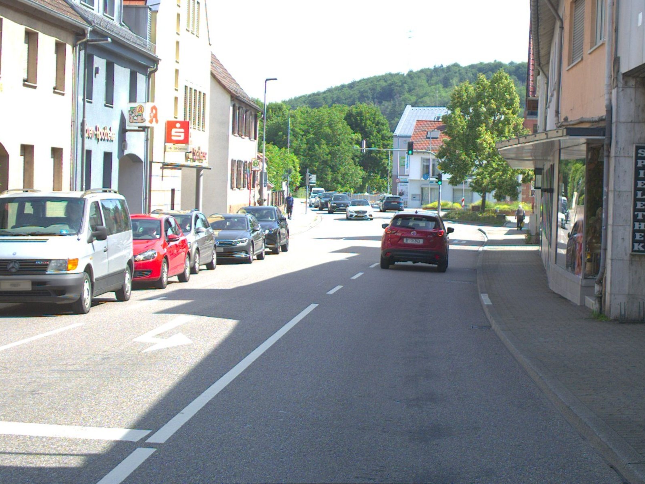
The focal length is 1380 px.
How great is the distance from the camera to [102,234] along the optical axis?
2066cm

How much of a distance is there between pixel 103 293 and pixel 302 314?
119 inches

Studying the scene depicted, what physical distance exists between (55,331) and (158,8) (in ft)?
95.3

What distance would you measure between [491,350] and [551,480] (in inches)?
365

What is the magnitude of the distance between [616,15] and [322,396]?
578 inches

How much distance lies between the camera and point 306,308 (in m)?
22.7

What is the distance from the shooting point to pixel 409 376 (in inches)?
555

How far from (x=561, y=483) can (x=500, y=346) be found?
385 inches

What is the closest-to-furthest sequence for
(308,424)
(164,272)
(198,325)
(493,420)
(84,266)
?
1. (308,424)
2. (493,420)
3. (198,325)
4. (84,266)
5. (164,272)

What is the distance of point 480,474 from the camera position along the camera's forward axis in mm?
8623

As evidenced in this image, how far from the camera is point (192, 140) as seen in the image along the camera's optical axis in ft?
158

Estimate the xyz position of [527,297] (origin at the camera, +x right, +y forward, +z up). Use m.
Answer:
(3.97, 26.67, -1.07)

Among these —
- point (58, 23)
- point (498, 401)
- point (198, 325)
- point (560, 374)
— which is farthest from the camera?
point (58, 23)

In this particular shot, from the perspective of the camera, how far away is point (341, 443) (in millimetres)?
9807

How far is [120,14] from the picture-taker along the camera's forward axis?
42872 mm

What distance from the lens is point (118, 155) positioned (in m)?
40.8

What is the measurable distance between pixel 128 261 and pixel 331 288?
8199 millimetres

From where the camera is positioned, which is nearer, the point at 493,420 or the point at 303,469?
the point at 303,469

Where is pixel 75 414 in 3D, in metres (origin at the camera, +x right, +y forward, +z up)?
(-1.84, 10.34, -1.28)

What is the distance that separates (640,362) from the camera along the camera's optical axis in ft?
48.3

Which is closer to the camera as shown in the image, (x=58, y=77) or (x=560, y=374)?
(x=560, y=374)

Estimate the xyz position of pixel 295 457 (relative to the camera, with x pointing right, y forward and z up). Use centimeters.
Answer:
(-18, 896, -139)
